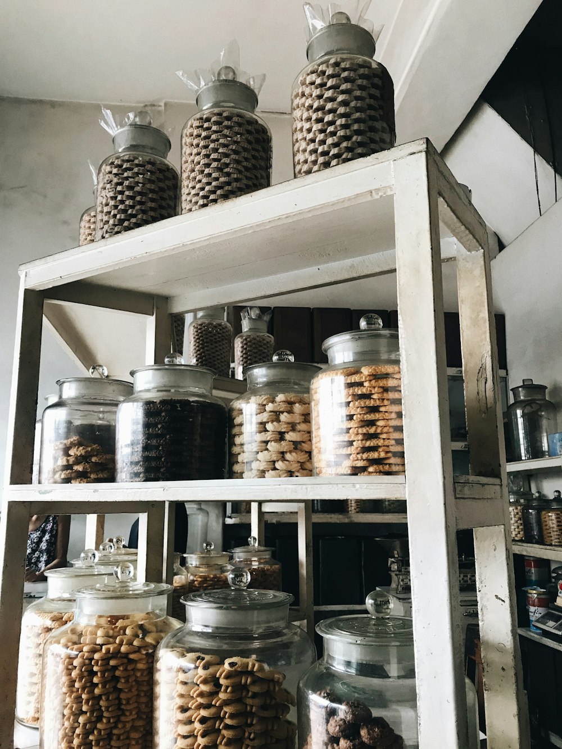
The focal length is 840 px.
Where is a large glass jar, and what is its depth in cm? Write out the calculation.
Location: (340, 94)
Endpoints: (337, 163), (341, 12)
Span in pixels = sqrt((341 - 337)^2 + (163 - 12)^2) = 151 px
Real span ≈ 29.1 cm
Depth = focal length * real span / span in pixels = 840 * 29.1 / 151 = 161.9 cm
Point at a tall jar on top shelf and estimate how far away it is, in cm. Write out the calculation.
Location: (359, 404)
Endpoints: (354, 474), (366, 315)
Span in pixels = sqrt((366 - 354)^2 + (474 - 315)^2) = 159 px
Real span ≈ 28.7 cm
Depth = focal length * real span / span in pixels = 840 * 28.7 / 159 = 151.6 cm
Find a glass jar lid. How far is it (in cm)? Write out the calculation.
Location: (363, 342)
Endpoints: (322, 350), (397, 336)
Span in pixels = sqrt((397 - 322)^2 + (350 - 336)^2) = 76 px
Real span ≈ 14.3 cm
Depth = focal length * real span / span in pixels = 840 * 14.3 / 76 = 158.1 cm
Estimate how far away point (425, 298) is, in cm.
139.2
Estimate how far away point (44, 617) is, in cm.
198.2
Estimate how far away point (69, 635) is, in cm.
171.9
